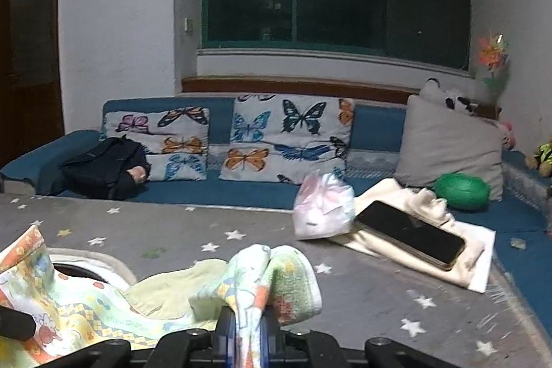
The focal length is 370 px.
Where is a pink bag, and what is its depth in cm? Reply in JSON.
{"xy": [320, 208], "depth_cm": 52.0}
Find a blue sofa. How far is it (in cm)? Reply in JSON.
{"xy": [222, 193], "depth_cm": 162.4}
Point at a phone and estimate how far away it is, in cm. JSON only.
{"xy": [409, 232], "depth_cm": 49.4}
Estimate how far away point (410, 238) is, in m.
0.485
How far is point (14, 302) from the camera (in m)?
0.208
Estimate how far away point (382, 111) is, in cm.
178.0
